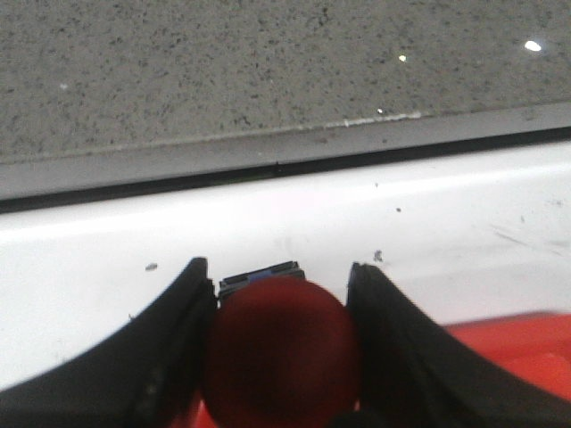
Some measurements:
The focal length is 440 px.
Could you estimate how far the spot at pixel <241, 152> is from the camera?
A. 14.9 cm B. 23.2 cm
B

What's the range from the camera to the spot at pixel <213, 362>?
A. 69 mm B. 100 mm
B

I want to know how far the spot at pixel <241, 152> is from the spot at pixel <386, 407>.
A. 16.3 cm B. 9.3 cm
A

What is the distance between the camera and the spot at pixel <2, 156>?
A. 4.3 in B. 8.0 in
B

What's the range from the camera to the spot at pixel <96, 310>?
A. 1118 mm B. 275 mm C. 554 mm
B

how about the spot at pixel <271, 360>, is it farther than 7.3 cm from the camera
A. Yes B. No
A

